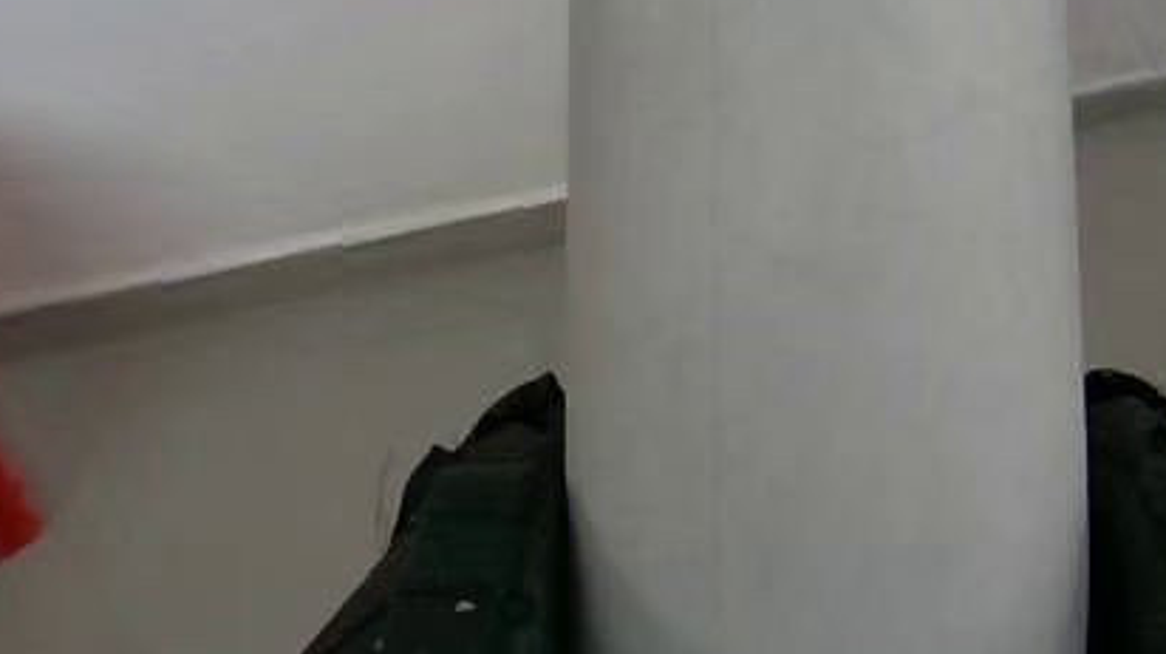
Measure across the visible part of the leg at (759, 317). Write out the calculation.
True span ≈ 3.4 cm
Opposite edges: (567, 317), (1079, 317)
Apparent span = 1079 − 567 = 512 px
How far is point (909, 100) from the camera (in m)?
0.069
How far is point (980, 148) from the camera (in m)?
0.070
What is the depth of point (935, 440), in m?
0.068
